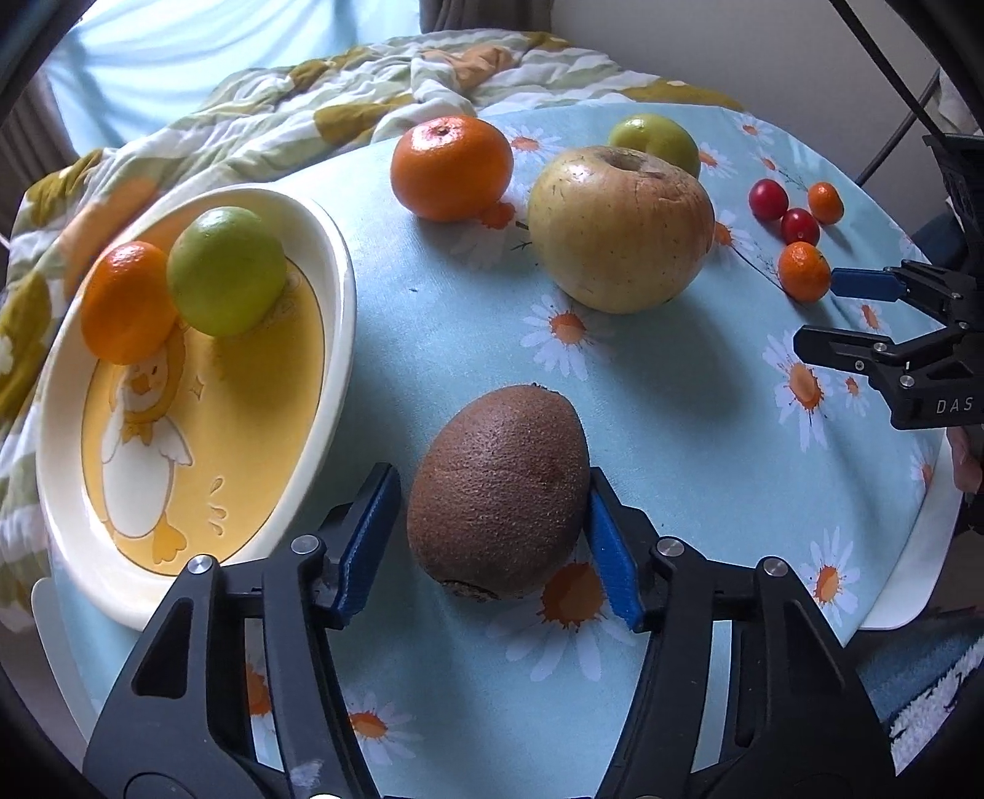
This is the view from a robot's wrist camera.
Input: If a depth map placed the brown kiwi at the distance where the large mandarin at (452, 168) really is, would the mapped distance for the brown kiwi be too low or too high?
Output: too high
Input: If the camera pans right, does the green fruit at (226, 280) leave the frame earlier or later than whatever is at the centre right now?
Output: earlier
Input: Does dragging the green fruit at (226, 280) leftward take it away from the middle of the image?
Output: yes
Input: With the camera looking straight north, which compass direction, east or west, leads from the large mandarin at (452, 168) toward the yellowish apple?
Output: east
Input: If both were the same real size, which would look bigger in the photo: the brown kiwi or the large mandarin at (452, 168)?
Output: the brown kiwi
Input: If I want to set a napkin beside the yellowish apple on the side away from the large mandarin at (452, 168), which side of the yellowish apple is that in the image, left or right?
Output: right
